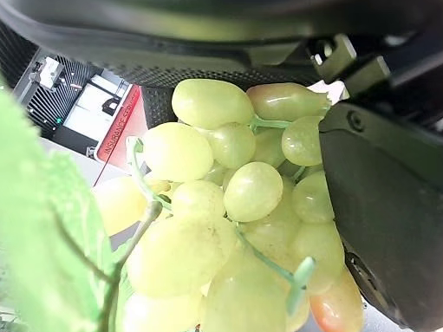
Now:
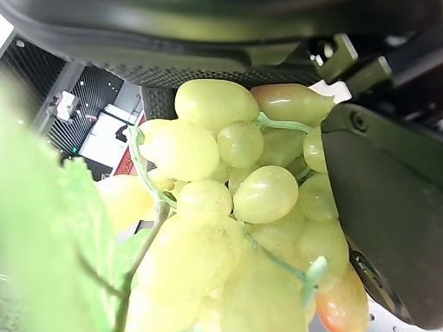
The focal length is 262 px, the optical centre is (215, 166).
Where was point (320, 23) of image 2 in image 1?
on the gripper
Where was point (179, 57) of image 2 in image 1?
on the gripper
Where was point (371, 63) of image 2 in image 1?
on the gripper
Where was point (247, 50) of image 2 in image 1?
on the gripper
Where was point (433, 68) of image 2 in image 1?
on the gripper
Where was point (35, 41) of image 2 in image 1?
on the gripper
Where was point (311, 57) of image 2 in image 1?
on the gripper
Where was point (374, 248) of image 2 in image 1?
on the gripper
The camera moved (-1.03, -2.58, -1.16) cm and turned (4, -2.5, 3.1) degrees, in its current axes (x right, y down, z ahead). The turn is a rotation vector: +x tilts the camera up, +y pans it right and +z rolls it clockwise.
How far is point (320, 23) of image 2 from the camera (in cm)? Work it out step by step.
In image 1: it moves with the camera, so can't triangulate
Estimated depth: about 5.3 cm
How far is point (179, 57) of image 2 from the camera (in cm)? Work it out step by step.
In image 1: it moves with the camera, so can't triangulate
Estimated depth: about 6.3 cm
